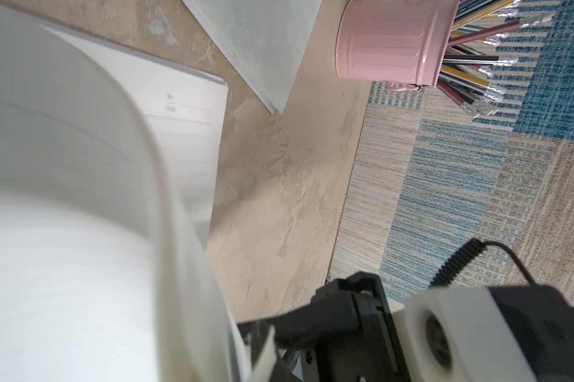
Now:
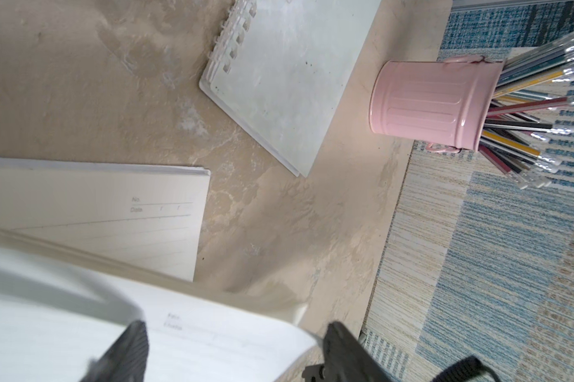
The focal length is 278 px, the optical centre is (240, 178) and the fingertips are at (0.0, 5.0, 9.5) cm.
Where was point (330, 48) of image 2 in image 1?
out of view
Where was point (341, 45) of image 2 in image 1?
out of view
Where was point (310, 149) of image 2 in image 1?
[285, 83]
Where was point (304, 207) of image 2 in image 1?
[279, 149]
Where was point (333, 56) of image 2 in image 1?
out of view
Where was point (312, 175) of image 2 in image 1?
[286, 115]
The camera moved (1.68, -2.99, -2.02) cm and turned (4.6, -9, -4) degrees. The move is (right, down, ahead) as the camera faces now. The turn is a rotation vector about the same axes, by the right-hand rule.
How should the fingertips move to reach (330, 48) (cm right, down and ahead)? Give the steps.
Same point in image 1: out of view, so can't triangulate
Depth by eye ≈ 24.3 cm
Right of the camera ≈ 7.9 cm
Down from the camera ≈ -10.7 cm
From the fingertips = (right, down, depth) − fingertips = (7.9, -10.7, 24.3) − (0.0, 5.0, 9.5) = (7.9, -15.7, 14.8) cm
Is that point where the fingertips would close? no
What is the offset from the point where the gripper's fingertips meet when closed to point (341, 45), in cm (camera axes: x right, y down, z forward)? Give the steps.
Same point in image 1: out of view, so can't triangulate
Depth by eye ≈ 25.4 cm
Right of the camera ≈ 9.2 cm
Down from the camera ≈ -11.5 cm
From the fingertips = (right, down, depth) − fingertips = (9.2, -11.5, 25.4) − (0.0, 5.0, 9.5) = (9.2, -16.5, 15.9) cm
Is that point where the fingertips would close? no
